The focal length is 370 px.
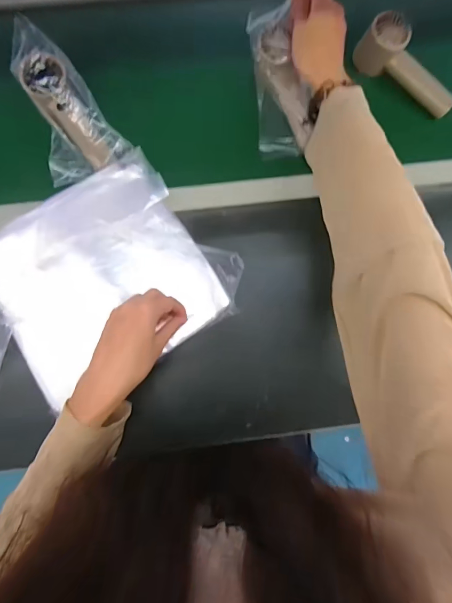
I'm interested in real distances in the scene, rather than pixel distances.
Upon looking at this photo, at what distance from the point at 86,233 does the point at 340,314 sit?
0.314 m

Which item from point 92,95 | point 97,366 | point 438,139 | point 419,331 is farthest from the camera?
point 438,139

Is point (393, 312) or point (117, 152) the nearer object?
point (393, 312)

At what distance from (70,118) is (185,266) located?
0.781 feet

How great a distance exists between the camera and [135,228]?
1.489 feet

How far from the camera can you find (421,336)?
0.965ft

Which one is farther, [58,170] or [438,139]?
[438,139]

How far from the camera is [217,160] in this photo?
50.1 centimetres

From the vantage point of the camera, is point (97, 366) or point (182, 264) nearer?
point (97, 366)

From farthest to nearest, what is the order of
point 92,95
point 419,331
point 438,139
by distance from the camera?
point 438,139
point 92,95
point 419,331

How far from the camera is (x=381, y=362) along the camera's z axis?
0.318 m

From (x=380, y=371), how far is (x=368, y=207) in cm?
17.1

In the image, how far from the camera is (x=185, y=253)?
1.556 ft

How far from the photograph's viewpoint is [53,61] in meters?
0.440

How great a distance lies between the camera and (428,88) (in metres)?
0.506

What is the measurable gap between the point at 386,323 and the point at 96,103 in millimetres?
435

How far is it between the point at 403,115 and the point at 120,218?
0.744m

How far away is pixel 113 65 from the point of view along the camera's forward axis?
461mm

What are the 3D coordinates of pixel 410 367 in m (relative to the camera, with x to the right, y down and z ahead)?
(0.140, 0.050, 0.284)

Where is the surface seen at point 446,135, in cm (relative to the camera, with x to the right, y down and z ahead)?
(49.0, -37.0, 81.0)

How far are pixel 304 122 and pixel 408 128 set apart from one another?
1.689ft

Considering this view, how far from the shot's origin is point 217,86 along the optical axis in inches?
18.92

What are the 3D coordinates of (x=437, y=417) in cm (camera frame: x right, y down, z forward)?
(14.1, 7.7, 25.3)
